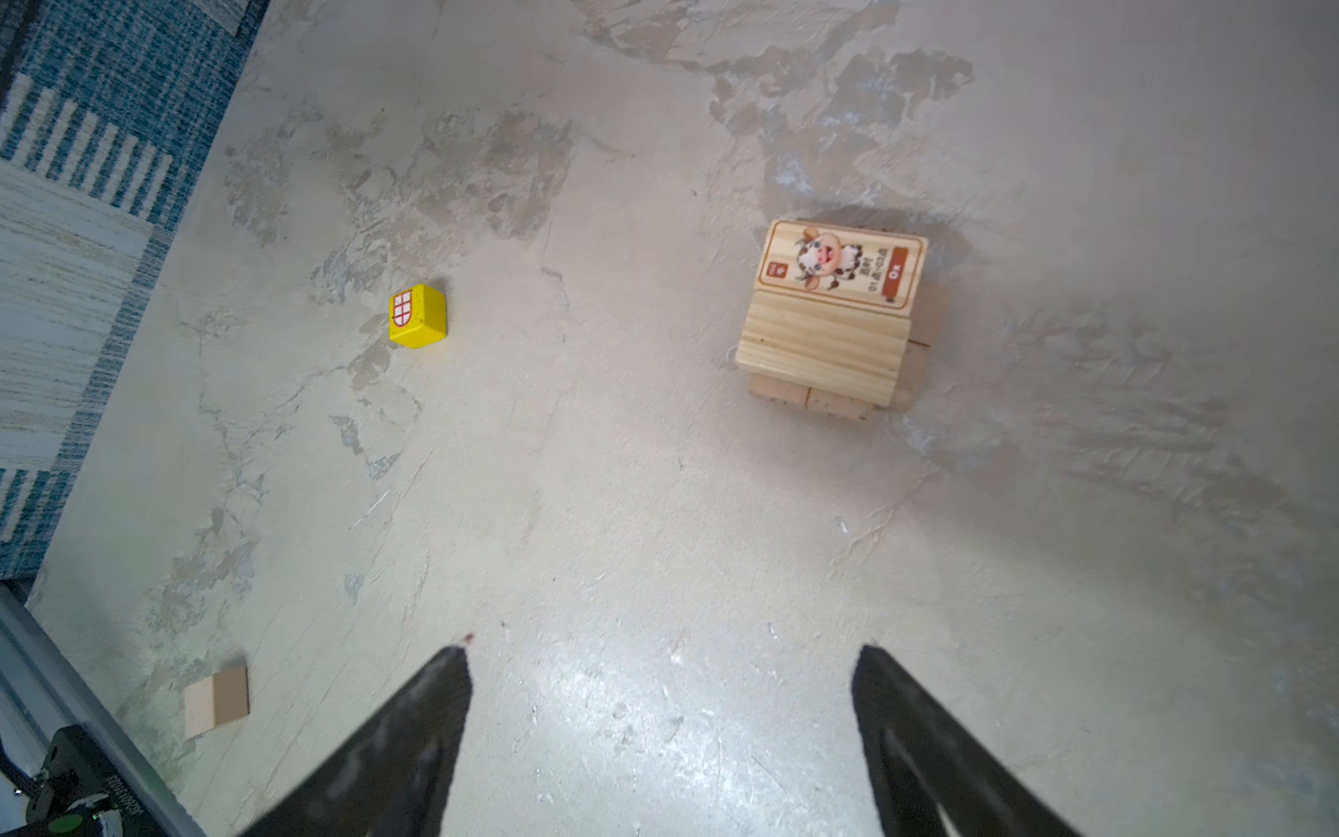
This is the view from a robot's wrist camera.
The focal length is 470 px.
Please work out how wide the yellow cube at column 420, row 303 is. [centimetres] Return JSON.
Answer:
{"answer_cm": 3.3}
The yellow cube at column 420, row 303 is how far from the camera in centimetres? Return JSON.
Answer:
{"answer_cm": 29.3}
